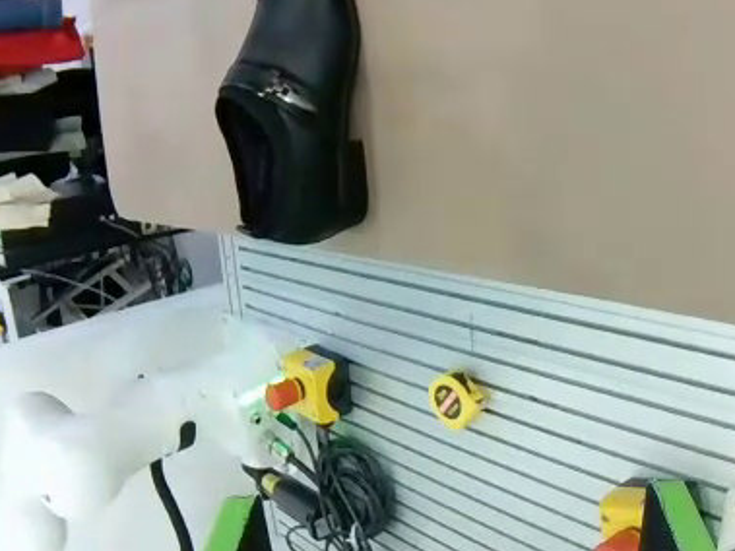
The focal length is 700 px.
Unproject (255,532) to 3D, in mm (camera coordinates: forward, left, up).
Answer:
(131, 23, -50)

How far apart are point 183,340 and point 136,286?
161.7 centimetres

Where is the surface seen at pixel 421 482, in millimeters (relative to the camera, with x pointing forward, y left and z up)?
(843, -64, -255)

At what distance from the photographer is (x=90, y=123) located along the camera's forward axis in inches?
71.61

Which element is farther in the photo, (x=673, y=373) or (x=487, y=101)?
(x=673, y=373)

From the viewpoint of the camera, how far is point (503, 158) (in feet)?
1.510

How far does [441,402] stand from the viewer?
74.8 cm

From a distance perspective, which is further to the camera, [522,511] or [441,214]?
[522,511]

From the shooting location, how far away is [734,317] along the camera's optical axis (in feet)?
1.168

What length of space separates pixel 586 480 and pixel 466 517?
0.668 feet

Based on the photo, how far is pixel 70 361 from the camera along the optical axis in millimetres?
1906

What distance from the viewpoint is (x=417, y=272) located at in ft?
2.495

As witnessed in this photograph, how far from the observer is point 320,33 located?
0.521 metres

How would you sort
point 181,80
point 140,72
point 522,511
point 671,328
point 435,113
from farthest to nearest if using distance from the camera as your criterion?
point 140,72 → point 181,80 → point 522,511 → point 671,328 → point 435,113

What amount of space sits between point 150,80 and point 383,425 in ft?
1.741

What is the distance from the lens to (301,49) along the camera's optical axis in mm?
520

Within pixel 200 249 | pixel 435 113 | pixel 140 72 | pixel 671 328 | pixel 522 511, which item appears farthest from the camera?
pixel 200 249

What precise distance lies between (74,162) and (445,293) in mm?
1477

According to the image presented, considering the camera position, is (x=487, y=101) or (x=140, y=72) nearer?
(x=487, y=101)

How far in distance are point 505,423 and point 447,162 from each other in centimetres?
32.7

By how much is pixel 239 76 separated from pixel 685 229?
1.132 feet

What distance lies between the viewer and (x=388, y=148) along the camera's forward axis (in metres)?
0.545

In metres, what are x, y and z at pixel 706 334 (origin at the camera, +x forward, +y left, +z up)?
(0.511, -0.267, -0.046)
